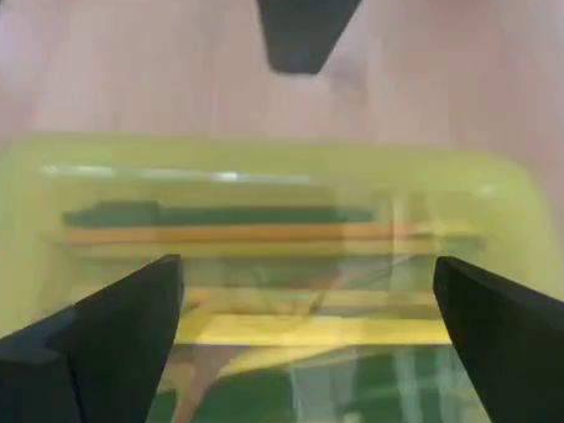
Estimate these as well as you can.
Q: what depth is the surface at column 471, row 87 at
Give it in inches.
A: 9.6 in
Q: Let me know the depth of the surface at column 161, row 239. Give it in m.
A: 0.182 m
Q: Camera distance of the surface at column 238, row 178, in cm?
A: 20.0 cm
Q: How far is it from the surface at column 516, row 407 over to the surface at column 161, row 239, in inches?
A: 5.8 in
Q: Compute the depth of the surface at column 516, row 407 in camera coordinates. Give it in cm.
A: 7.9 cm
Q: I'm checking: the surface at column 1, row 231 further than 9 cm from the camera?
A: yes
